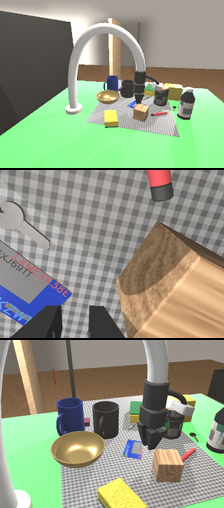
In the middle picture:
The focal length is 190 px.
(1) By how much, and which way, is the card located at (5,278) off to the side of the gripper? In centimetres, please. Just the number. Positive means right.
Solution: -5.9
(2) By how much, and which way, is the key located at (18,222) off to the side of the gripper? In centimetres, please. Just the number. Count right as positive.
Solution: -4.2
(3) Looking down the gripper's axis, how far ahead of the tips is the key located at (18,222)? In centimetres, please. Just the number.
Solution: 3.8
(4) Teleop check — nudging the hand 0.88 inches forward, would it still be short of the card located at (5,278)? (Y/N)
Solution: Y
